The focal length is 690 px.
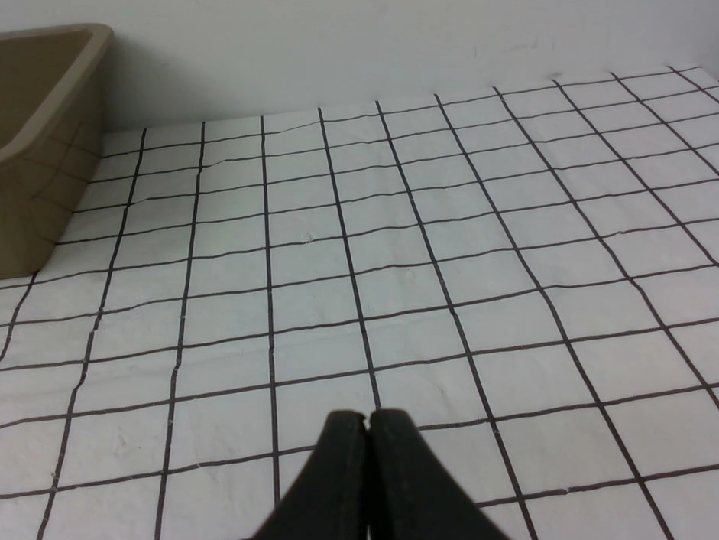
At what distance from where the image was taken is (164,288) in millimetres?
400

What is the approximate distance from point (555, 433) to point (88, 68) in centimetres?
36.2

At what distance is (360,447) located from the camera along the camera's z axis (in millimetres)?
99

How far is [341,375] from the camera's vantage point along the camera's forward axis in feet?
1.091

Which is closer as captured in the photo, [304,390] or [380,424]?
[380,424]

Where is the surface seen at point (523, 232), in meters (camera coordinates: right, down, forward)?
(0.096, -0.022, 0.412)

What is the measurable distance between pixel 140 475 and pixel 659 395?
228mm

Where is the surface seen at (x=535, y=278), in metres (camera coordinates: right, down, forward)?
(0.095, 0.005, 0.376)

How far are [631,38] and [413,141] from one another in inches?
7.96

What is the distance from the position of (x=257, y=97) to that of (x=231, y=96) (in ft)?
0.069

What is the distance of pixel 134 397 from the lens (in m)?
0.334

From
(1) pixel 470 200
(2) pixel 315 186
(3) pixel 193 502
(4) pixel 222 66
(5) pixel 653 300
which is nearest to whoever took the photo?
(3) pixel 193 502

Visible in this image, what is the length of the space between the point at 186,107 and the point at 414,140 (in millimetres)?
193

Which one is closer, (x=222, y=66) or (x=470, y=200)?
(x=470, y=200)

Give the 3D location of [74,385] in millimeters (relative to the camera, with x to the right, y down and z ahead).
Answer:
(-142, 57, 342)

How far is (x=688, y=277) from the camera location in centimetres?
36.7

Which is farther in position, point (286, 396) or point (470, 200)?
point (470, 200)

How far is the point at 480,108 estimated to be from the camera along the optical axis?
1.795 ft

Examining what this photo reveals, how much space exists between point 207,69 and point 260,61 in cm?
4.3

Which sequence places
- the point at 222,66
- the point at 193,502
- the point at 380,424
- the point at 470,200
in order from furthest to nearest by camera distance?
the point at 222,66
the point at 470,200
the point at 193,502
the point at 380,424

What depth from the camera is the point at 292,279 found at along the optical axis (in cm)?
39.6

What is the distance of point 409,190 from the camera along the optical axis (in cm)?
46.3

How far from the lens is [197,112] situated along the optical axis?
1.877 feet
